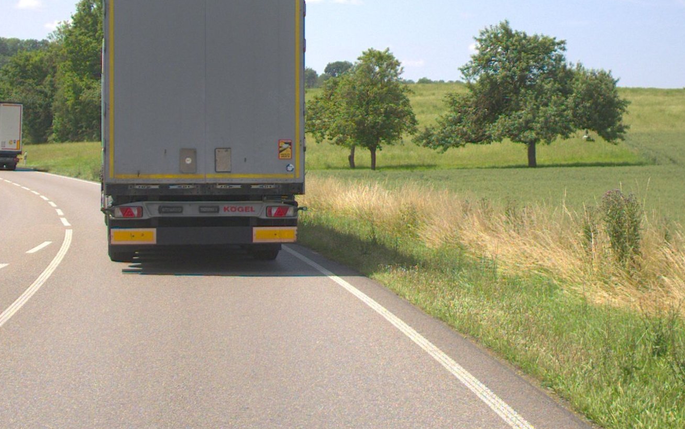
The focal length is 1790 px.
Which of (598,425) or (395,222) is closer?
(598,425)

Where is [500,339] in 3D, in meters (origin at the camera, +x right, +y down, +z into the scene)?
(1.30, 1.01, 14.74)

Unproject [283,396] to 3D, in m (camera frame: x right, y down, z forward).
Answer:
(-0.37, 1.14, 11.30)

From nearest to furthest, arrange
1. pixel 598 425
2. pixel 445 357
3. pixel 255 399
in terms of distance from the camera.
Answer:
pixel 598 425
pixel 255 399
pixel 445 357

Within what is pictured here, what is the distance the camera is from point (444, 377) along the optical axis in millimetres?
12354

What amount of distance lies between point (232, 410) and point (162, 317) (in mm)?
6233

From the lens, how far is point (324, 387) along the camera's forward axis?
11.7 metres

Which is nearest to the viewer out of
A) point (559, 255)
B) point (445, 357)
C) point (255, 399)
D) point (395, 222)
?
point (255, 399)

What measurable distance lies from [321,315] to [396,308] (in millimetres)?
1093

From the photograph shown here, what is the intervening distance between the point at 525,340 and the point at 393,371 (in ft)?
5.36

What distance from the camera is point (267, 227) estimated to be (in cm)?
2284

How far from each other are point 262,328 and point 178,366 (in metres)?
2.94

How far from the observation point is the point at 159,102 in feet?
71.6

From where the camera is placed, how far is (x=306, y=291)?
19633 millimetres

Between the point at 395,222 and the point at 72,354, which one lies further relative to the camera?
the point at 395,222

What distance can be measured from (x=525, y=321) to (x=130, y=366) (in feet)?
13.8

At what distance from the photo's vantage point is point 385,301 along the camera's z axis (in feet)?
61.0

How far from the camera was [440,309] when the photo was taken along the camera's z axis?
1785cm

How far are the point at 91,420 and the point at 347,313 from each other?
7.17 meters

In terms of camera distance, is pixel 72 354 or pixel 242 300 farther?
pixel 242 300

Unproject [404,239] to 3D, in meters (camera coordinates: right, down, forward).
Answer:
(0.96, 0.39, 27.70)

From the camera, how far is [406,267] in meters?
22.6

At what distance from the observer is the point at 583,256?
19.5 meters
